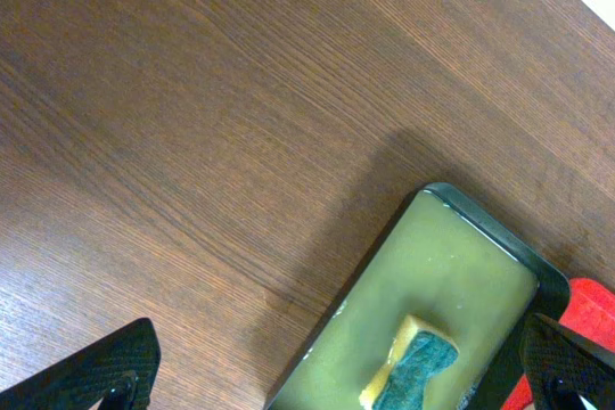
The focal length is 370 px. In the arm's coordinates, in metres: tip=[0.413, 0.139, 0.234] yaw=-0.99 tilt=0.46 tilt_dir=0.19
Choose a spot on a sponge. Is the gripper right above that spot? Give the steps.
Sponge: pixel (424, 352)
Spot straight below the gripper: (291, 235)
Gap right in the image ~ 0.117 m
Gap up in the image ~ -0.106 m
Image right, in the arm's axes = (cos(yaw), sin(yaw)) = (cos(-0.99), sin(-0.99)) = (0.549, -0.836)
Image up, in the arm's axes = (-sin(yaw), cos(yaw)) = (0.836, 0.549)
Move = gap right * image right + gap up * image up = 0.117 * (0.549, -0.836) + (-0.106) * (0.836, 0.549) = (-0.024, -0.156) m
New position = tip + move = (0.413, 0.139) + (-0.024, -0.156) = (0.389, -0.017) m
Length of the move = sqrt((-0.024)**2 + (-0.156)**2) = 0.158 m
Lined up (within 0.02 m)? 0.158 >= 0.02, so no
